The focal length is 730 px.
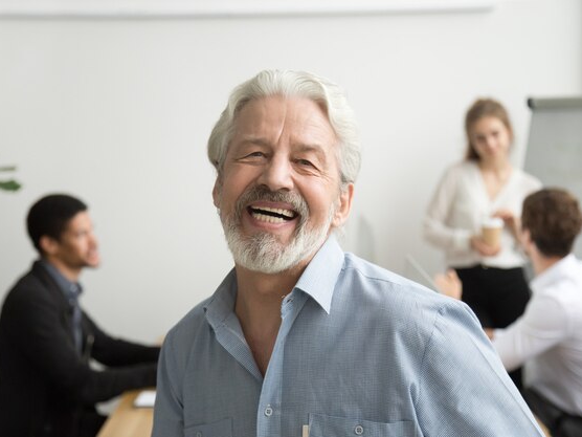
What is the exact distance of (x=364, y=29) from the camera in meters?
3.62

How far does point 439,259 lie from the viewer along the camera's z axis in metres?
3.70

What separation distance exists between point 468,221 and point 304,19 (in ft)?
4.22

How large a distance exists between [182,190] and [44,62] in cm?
96

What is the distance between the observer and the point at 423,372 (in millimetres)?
991

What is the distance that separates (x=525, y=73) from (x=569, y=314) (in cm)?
186

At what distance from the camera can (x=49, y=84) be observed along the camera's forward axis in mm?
3740

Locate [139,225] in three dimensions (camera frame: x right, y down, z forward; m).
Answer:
(-0.78, 0.04, 3.76)

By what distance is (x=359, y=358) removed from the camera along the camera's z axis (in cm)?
103

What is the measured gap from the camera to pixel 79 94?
373 centimetres

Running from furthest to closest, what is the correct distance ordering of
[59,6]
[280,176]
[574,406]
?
[59,6], [574,406], [280,176]

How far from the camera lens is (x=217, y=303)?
119 centimetres

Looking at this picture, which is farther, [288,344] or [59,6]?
[59,6]

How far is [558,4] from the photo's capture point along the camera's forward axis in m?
3.63

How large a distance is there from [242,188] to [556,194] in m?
1.53

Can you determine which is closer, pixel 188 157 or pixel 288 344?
pixel 288 344

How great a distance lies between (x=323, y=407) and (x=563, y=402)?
1420 mm

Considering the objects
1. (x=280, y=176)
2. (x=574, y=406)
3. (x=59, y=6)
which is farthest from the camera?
(x=59, y=6)

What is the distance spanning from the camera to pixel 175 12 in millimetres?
3607

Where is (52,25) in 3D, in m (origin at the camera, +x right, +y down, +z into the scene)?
(-1.20, -0.97, 3.69)

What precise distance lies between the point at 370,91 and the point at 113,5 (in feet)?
4.39

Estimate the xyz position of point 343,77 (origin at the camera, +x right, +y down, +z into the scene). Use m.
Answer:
(0.26, -0.70, 3.62)

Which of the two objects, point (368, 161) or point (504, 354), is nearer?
point (504, 354)
